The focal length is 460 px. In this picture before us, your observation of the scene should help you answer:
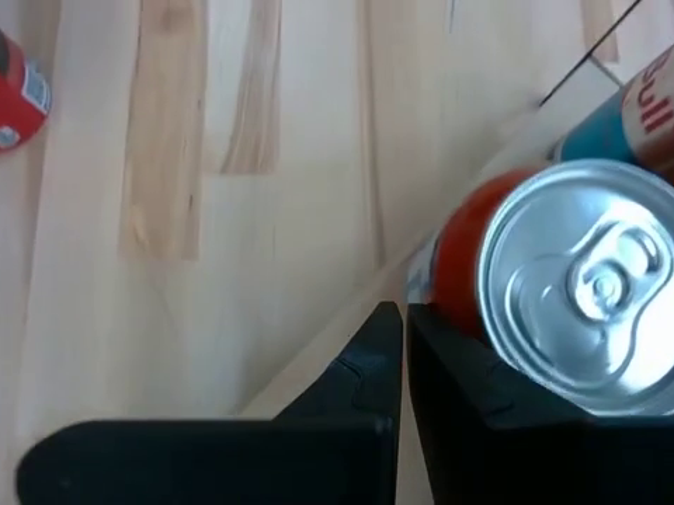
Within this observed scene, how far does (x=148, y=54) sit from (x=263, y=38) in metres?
0.069

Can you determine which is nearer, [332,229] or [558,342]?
[558,342]

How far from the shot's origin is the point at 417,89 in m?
0.278

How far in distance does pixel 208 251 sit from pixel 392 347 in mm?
196

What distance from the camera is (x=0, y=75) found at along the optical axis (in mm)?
225

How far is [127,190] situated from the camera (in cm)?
26.3

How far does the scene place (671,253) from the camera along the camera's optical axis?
0.096 metres

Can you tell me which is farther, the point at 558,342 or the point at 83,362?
the point at 83,362

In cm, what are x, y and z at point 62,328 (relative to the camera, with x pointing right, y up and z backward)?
(-14.3, -4.0, -24.8)

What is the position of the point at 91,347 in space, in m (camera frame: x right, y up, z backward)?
(-0.127, -0.050, -0.247)

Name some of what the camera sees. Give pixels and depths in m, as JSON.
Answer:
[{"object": "red can", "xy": [604, 286], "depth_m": 0.092}]

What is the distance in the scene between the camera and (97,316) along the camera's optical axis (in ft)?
0.819

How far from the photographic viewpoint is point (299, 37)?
282 mm

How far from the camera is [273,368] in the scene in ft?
0.808

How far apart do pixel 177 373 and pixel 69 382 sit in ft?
0.178

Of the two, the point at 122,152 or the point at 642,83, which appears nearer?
the point at 642,83

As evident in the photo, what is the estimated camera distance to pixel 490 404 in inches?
2.36

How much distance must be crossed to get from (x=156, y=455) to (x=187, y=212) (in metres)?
0.239
